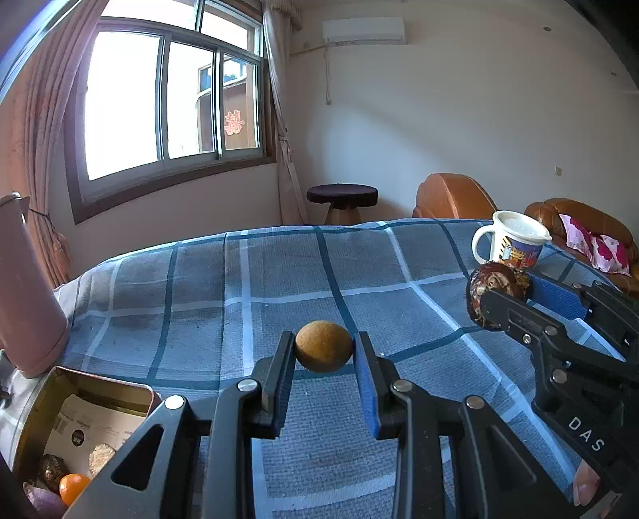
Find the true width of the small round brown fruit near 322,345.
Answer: Approximately 2.6 centimeters.
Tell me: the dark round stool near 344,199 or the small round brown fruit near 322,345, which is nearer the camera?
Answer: The small round brown fruit is the nearer one.
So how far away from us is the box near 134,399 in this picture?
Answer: The box near 134,399 sits about 12.3 centimeters away.
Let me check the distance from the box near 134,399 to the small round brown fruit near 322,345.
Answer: 15.2 centimeters
